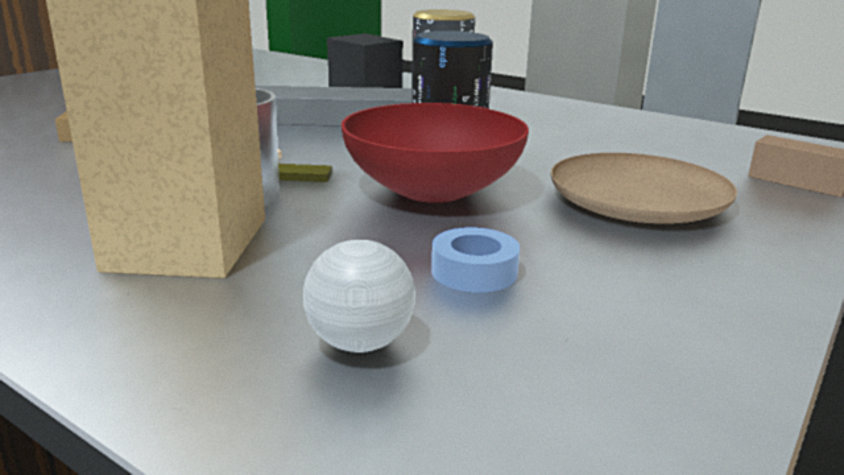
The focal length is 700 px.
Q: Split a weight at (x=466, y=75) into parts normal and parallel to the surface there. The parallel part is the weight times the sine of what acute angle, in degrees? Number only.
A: 90
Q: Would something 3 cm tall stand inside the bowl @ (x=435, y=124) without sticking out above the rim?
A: yes
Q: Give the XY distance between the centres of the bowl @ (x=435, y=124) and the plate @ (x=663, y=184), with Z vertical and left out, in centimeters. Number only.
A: 17
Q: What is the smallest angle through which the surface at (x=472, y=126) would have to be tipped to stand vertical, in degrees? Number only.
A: 22
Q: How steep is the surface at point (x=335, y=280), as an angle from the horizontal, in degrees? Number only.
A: 49
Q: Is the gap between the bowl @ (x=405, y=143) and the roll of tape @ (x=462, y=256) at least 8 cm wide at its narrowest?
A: no
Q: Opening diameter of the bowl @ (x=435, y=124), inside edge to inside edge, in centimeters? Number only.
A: 14
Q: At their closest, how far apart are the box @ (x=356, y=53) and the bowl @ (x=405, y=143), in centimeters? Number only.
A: 24
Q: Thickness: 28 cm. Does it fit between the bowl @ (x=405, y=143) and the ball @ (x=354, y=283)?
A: no
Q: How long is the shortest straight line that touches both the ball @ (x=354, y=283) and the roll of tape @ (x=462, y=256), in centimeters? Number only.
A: 5
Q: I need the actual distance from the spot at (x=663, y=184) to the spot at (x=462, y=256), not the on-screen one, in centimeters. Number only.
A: 26
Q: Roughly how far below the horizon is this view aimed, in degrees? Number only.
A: 24
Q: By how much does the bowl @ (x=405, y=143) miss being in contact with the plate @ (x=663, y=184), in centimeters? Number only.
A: 3
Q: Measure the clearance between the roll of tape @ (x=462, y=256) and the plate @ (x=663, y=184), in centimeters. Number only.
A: 10
